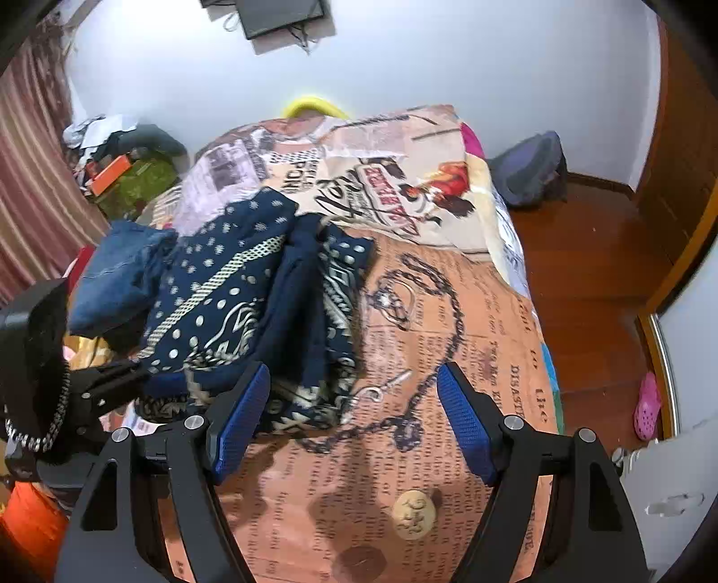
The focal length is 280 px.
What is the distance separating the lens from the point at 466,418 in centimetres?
8.2

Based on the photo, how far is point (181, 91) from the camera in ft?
3.38

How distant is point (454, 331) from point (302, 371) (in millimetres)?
145

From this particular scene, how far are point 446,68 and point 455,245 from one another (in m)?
1.14

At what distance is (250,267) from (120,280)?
30.0cm

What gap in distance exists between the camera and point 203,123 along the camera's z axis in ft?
4.03

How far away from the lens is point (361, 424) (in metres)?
0.20

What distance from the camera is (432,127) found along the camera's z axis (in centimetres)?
56.0

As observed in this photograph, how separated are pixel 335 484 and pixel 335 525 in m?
0.03

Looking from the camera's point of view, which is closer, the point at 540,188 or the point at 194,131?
the point at 540,188

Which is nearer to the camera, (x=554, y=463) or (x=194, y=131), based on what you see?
(x=554, y=463)

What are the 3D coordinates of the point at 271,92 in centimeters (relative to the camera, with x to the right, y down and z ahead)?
(-40.6, -105.5, 110.0)

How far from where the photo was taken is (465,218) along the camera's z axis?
17.89 inches

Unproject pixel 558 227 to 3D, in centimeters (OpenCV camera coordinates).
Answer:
(99.5, -33.3, 102.8)

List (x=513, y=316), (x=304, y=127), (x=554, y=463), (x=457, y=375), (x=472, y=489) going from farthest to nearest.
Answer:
(x=304, y=127), (x=513, y=316), (x=472, y=489), (x=457, y=375), (x=554, y=463)

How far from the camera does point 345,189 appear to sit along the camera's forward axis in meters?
0.50

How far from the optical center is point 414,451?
187 millimetres

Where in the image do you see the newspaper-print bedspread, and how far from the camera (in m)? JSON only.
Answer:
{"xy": [448, 314], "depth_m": 0.256}
